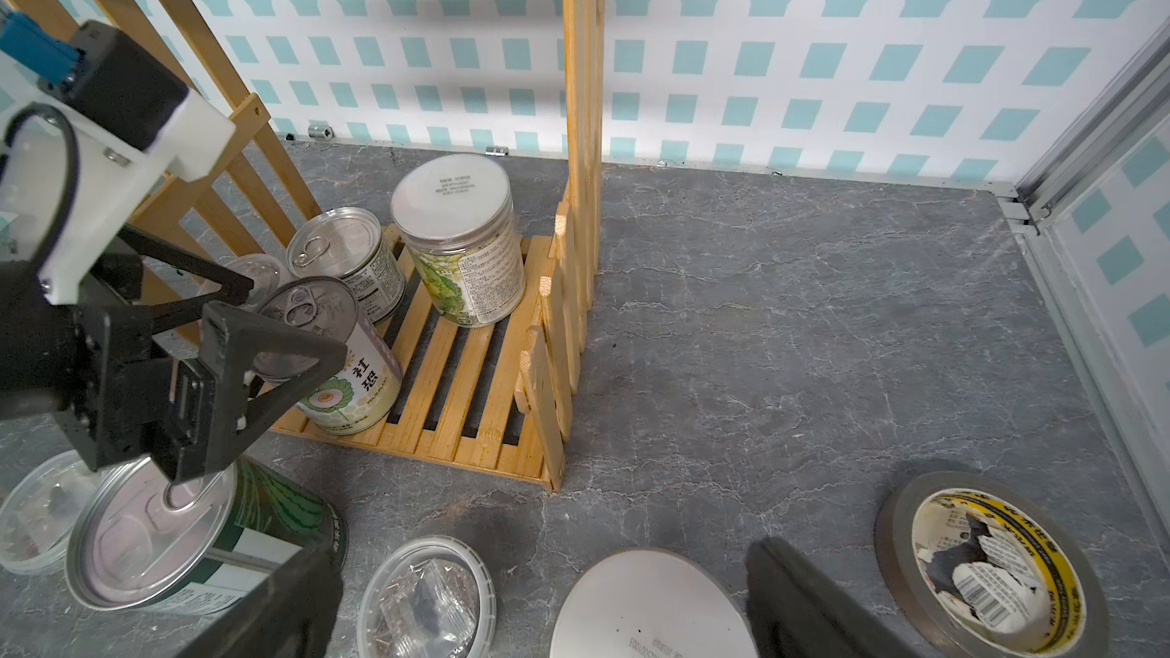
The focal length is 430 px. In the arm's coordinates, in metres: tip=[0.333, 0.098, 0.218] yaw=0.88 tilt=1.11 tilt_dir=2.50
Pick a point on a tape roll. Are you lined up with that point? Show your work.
Tape roll: pixel (990, 572)
Where the gripper would land if lowered straight down: (565, 628)
Gap right in the picture ≈ 0.240 m
Gap up in the picture ≈ 0.032 m
Picture right, in the arm's axes = (cos(yaw), sin(yaw)) = (cos(0.88), sin(0.88)) = (0.637, 0.771)
Picture up, in the arm's axes = (-sin(yaw), cos(yaw)) = (-0.771, 0.637)
Move = gap right * picture right + gap up * picture up = 0.240 * (0.637, 0.771) + 0.032 * (-0.771, 0.637) = (0.128, 0.205) m
New position = tip + move = (0.333, 0.098) + (0.128, 0.205) = (0.461, 0.303) m
Distance to move = sqrt(0.128^2 + 0.205^2) = 0.242 m
Lined up (within 0.02 m)? 0.242 >= 0.02, so no
